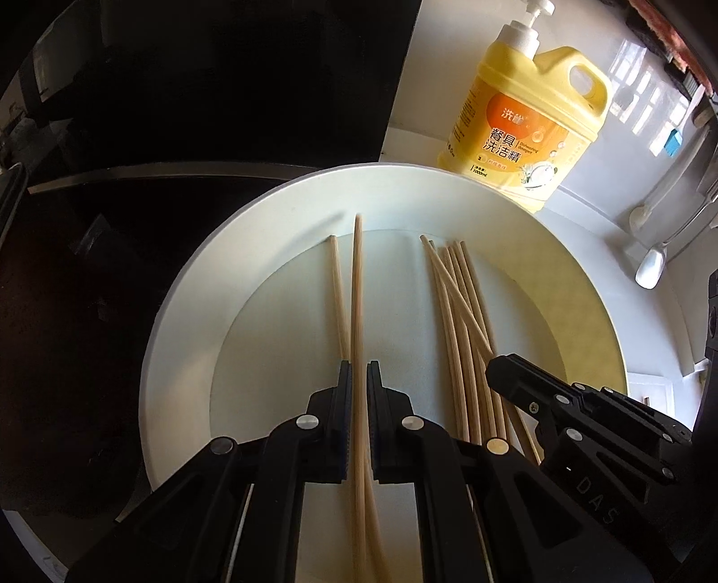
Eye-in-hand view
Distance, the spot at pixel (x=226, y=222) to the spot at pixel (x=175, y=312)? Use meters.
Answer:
Around 0.05 m
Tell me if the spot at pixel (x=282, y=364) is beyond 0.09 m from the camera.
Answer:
Yep
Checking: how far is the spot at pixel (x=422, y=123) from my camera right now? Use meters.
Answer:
Around 0.27 m
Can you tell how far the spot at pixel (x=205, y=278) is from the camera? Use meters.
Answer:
Around 0.12 m
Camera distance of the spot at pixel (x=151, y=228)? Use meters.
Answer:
Around 0.20 m
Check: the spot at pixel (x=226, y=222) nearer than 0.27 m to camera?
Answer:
Yep
